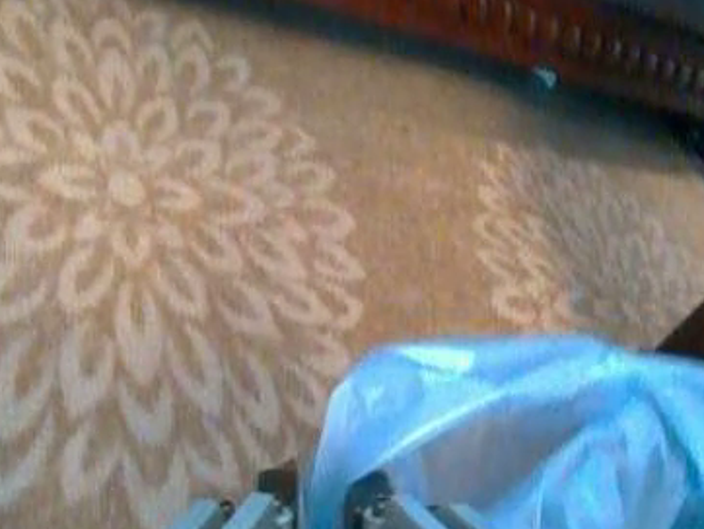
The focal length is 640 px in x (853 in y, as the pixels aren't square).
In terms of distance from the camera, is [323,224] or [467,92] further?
[467,92]

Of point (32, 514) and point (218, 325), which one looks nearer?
point (32, 514)

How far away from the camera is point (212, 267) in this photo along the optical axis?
525 mm

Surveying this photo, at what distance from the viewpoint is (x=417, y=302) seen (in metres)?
0.628

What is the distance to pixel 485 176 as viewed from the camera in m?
0.807

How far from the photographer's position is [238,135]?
0.623m

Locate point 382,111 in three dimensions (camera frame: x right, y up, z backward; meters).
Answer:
(0.034, 0.137, -0.768)

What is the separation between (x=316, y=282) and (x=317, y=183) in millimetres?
101

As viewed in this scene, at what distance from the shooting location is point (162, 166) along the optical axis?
552 millimetres

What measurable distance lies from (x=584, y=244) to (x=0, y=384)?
69.6cm

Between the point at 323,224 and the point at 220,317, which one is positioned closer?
the point at 220,317

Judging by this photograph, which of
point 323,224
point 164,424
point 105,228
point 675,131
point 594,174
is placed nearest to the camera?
point 164,424

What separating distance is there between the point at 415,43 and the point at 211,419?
565 millimetres

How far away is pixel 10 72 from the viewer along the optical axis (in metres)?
0.521

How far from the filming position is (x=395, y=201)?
0.695 metres

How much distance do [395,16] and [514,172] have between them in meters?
0.241

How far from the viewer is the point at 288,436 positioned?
480 millimetres

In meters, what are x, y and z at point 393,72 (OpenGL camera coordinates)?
(0.051, 0.183, -0.823)

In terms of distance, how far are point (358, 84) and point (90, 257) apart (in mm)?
398

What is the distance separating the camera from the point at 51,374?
410 mm

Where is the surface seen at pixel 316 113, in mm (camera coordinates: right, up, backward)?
(-41, 125, -702)

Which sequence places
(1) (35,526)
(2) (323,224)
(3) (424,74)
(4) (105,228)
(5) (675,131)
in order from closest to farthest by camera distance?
(1) (35,526), (4) (105,228), (2) (323,224), (3) (424,74), (5) (675,131)

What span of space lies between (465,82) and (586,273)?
0.255 m
